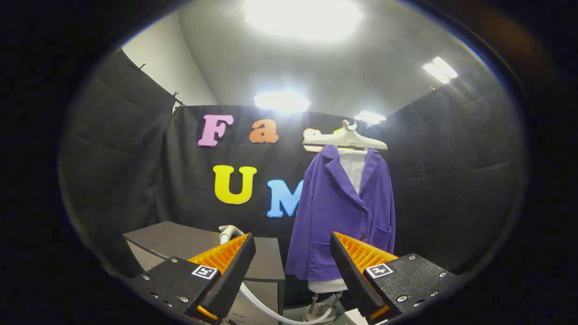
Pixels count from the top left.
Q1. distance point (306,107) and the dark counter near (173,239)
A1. About 281.9 centimeters.

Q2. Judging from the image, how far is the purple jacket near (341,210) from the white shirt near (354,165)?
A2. About 20.0 centimeters.

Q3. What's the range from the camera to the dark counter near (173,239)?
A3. About 37.0 centimeters.

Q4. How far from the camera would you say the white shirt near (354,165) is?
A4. About 55.3 centimeters.

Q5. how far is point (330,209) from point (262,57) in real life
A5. About 218.0 centimeters.

